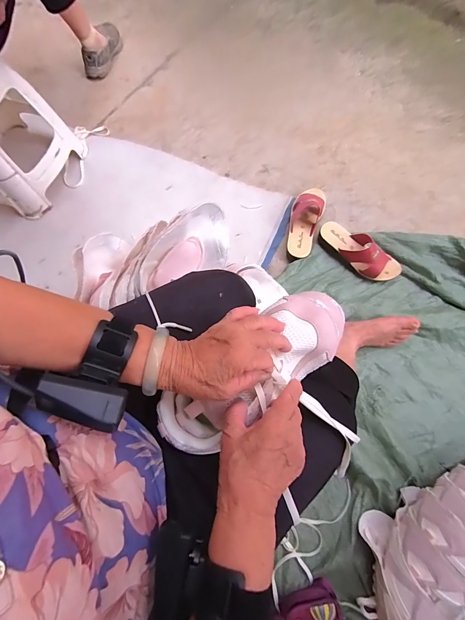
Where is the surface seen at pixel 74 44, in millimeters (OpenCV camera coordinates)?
(-563, -944, 1079)

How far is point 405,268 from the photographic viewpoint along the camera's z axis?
792 mm

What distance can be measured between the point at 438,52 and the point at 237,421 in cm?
144.1

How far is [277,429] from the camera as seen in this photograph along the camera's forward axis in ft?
0.887

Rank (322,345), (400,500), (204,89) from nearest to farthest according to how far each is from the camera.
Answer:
(322,345) < (400,500) < (204,89)

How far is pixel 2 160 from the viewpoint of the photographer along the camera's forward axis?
2.367 feet

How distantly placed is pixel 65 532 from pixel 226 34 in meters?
1.468

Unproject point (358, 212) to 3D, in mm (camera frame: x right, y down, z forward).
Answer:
(361, -280, 867)

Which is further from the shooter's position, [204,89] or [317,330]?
[204,89]

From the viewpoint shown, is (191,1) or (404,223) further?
(191,1)

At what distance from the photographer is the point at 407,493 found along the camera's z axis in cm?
63.3

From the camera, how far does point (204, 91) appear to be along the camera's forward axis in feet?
3.327

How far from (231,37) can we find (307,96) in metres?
0.400

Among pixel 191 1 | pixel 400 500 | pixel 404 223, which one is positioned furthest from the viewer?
pixel 191 1

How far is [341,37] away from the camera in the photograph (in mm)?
1064

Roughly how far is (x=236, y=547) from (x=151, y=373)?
15.3cm

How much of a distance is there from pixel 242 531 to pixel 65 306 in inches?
9.44

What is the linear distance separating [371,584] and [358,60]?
1.479 meters

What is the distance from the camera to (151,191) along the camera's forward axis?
0.886m

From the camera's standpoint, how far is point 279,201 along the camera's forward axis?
0.866 m

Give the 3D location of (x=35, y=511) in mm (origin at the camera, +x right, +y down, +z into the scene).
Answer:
(-121, 124, 187)

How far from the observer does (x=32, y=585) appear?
165mm

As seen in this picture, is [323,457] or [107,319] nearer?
[107,319]
